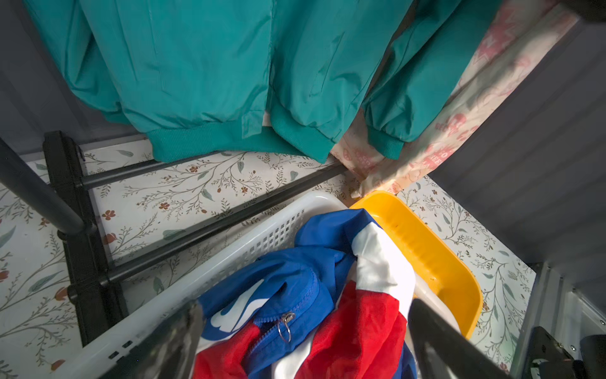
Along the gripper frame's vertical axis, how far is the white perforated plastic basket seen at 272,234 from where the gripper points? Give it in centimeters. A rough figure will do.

down by 10 cm

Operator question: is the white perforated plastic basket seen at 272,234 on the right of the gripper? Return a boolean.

false

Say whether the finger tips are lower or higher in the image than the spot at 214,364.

higher

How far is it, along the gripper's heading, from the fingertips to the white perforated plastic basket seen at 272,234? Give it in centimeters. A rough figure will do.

17 cm

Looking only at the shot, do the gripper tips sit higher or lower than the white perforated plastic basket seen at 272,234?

lower

